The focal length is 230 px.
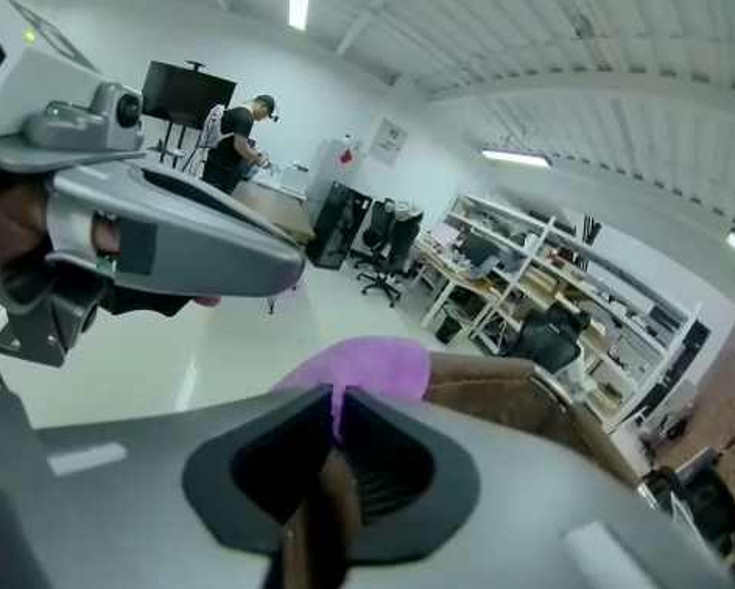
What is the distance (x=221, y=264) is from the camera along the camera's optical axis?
74mm

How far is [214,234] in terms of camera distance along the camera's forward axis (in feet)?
0.220

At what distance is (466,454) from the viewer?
63 millimetres

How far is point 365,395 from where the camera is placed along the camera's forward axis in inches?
3.92

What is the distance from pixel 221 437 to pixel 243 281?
0.177ft

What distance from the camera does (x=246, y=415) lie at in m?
0.073

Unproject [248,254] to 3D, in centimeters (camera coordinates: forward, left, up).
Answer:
(7.8, 4.3, 1.4)

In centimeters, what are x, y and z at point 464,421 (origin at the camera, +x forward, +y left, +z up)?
(8.0, -3.5, -4.7)

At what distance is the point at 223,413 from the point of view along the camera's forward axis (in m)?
0.071

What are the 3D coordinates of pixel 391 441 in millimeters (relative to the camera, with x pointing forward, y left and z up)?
(82, -9, -54)

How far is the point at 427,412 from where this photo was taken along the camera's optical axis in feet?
0.288

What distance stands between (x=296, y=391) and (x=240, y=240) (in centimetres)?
6.8

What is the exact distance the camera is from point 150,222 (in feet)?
0.182

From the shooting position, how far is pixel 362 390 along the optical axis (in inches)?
4.05
